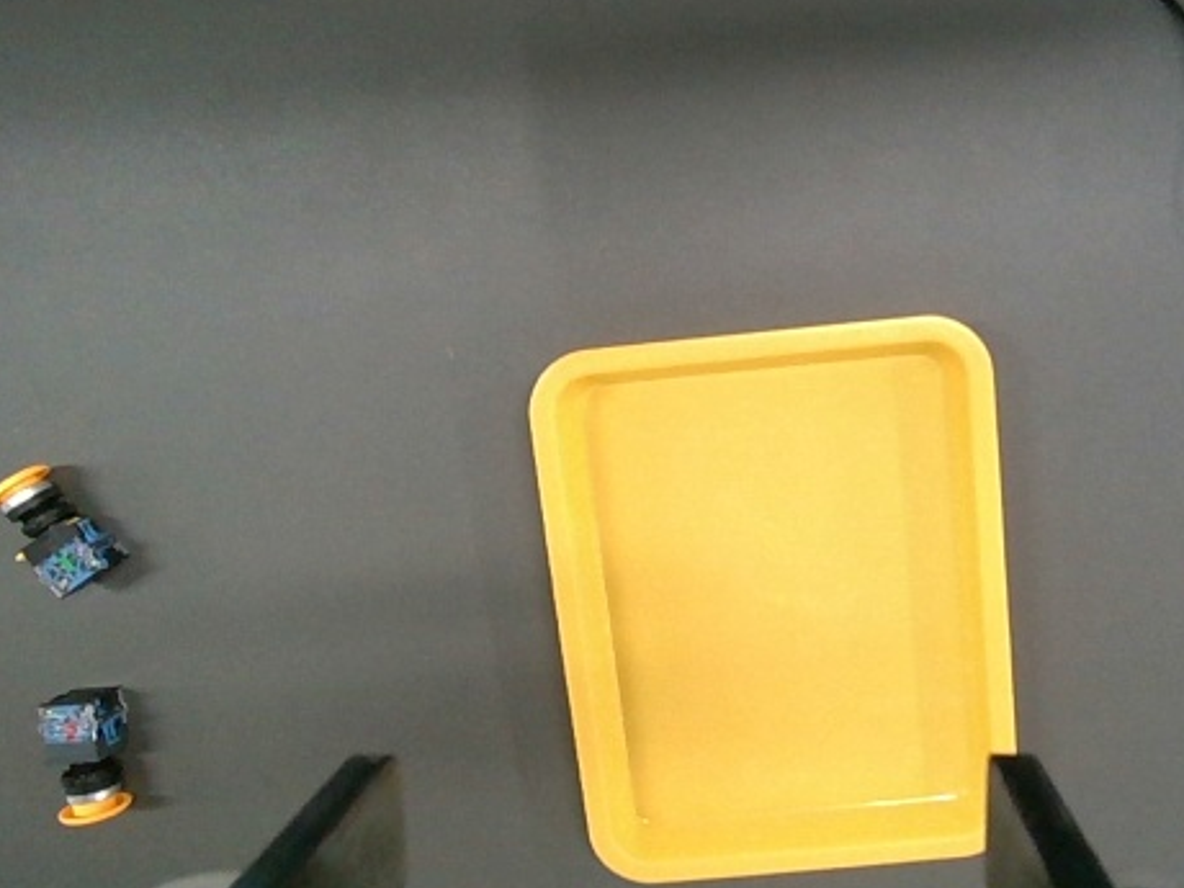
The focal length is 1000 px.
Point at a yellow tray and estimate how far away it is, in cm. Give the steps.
Location: (770, 590)
Endpoints: (755, 332), (808, 870)
Span in pixels = √((808 - 755)² + (870 - 332)²) = 541 px
Physical span ≈ 33.8 cm
Distance = focal length × physical span / span in pixels = 1000 × 33.8 / 541 = 62.5 cm
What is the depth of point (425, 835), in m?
0.65
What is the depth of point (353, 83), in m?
0.57
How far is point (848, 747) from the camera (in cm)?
62.8
